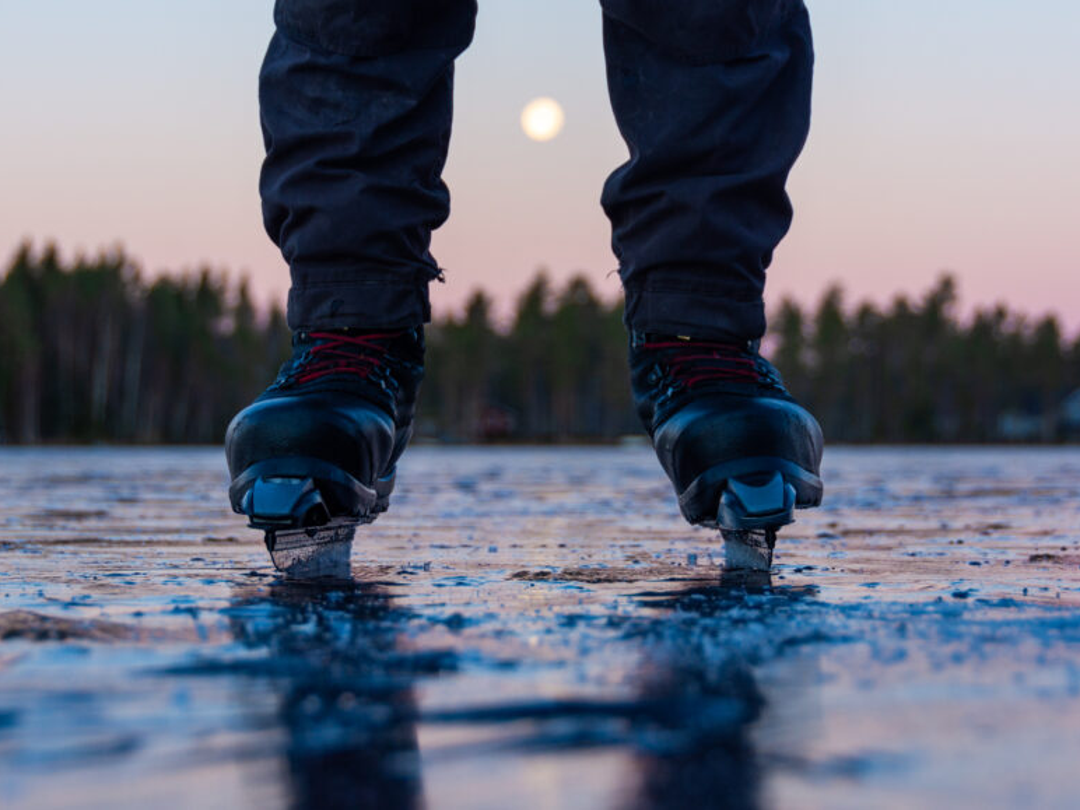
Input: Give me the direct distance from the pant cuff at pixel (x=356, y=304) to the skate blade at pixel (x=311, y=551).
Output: 0.23 m
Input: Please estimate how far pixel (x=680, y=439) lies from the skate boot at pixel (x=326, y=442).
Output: 0.28 m
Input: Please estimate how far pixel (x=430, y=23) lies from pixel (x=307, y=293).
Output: 0.26 m
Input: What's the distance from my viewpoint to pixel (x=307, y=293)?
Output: 1.65 m
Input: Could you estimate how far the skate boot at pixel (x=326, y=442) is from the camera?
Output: 1.50 m
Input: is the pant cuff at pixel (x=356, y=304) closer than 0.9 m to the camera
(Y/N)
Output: N
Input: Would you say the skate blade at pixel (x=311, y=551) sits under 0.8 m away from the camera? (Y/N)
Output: N
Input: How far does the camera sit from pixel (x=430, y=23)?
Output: 1.71 m
